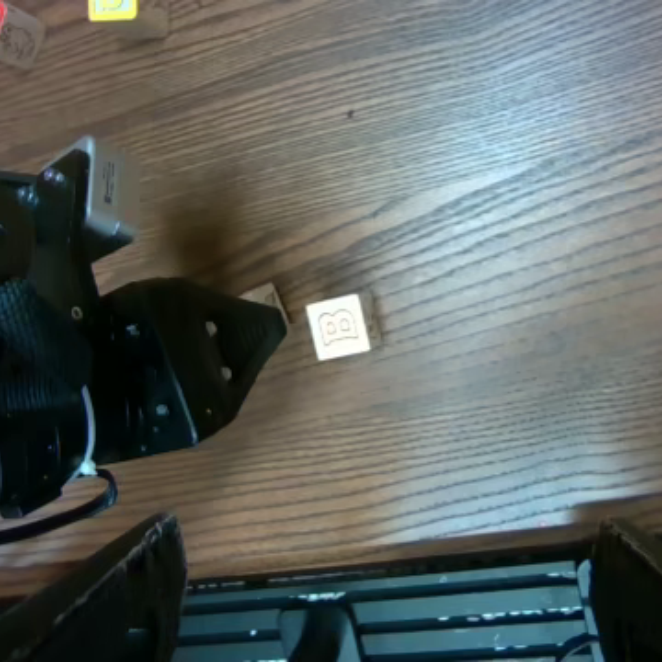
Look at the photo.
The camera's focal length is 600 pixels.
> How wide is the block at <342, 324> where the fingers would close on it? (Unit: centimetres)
3.3
